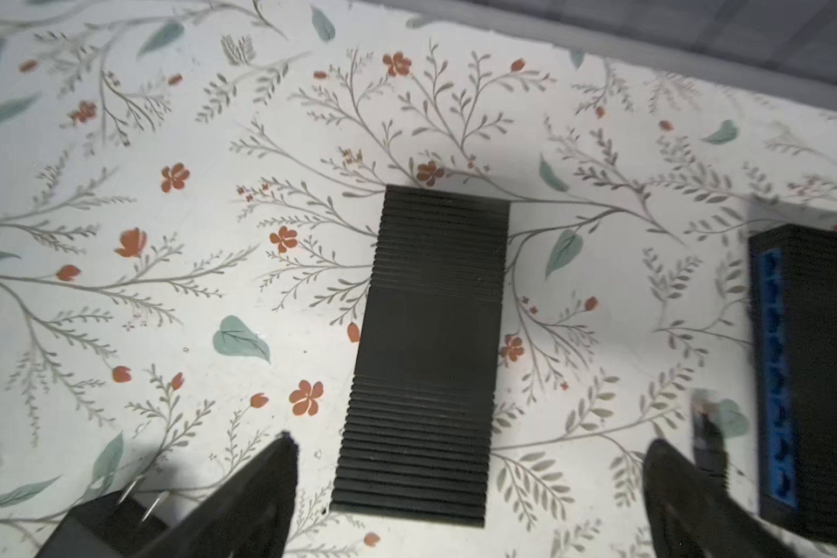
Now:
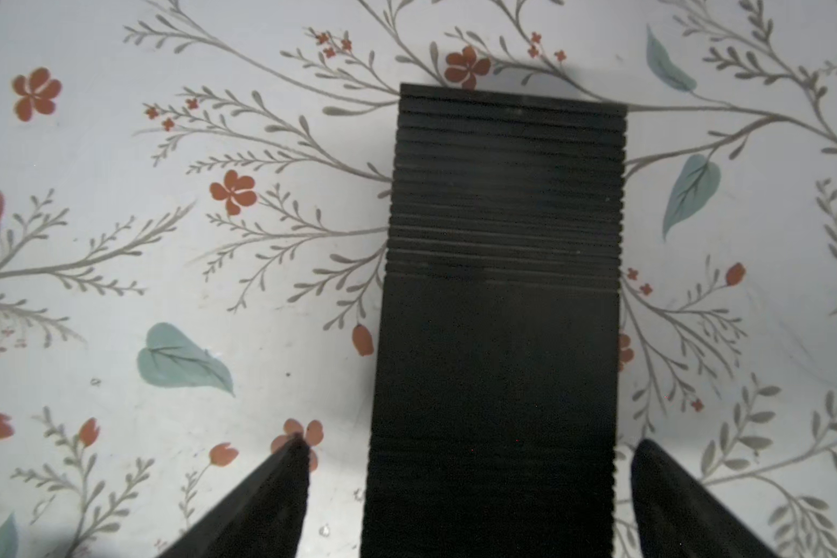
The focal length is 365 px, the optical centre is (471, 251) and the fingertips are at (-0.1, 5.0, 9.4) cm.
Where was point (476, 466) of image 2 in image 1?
[411, 405]
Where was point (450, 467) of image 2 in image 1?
[394, 409]
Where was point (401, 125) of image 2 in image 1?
[384, 205]
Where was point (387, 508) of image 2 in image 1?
[355, 436]
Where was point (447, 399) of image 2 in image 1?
[397, 363]
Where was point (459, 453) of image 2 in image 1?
[401, 399]
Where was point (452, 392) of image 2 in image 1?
[401, 359]
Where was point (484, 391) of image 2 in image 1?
[419, 359]
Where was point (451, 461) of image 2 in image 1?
[395, 404]
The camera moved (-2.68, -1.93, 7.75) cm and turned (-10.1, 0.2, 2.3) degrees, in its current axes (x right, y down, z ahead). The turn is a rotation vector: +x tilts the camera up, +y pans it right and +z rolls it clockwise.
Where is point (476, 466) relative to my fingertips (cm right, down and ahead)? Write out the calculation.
In image 1: (411, 405)
Lens distortion: small
Corrected for the turn = (411, 405) rotated by (10.1, -0.2, -2.3) degrees = (418, 336)
Shift in y = 336 − 466 = -130 px
Pixels from centre = 336 − 251 = 85 px
Depth = (focal length × move down − pixels from centre × move ahead) ÷ shift = (365 × (-1.93) − 85 × 7.75) ÷ (-130) = (-704.45 − 658.75) ÷ (-130) = -1363.2 ÷ (-130) = 10.5 cm
Right of the camera ≈ 0.1 cm
Down from the camera ≈ 5.8 cm
From the fingertips = (right, down, depth) − fingertips = (0.1, 5.8, 10.5) − (-0.1, 5.0, 9.4) = (0.2, 0.8, 1.1) cm
Is that point where the fingertips would close? maybe
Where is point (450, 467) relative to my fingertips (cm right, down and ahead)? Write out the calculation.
In image 1: (394, 409)
Lens distortion: small
Corrected for the turn = (394, 409) rotated by (10.1, -0.2, -2.3) degrees = (402, 340)
Shift in y = 340 − 467 = -127 px
Pixels from centre = 340 − 251 = 89 px
Depth = (focal length × move down − pixels from centre × move ahead) ÷ shift = (365 × (-1.93) − 89 × 7.75) ÷ (-127) = (-704.45 − 689.75) ÷ (-127) = -1394.2 ÷ (-127) = 11.0 cm
Right of the camera ≈ -0.6 cm
Down from the camera ≈ 6.2 cm
From the fingertips = (right, down, depth) − fingertips = (-0.6, 6.2, 11.0) − (-0.1, 5.0, 9.4) = (-0.5, 1.2, 1.6) cm
Is that point where the fingertips would close? maybe
